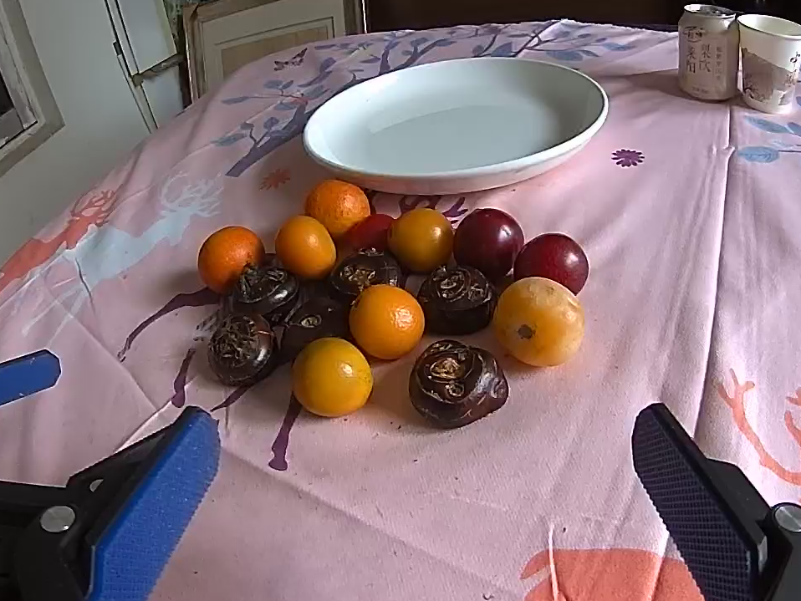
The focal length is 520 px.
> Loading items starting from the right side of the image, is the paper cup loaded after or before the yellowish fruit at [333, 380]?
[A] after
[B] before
B
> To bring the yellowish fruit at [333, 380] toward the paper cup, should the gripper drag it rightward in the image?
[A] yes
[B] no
A
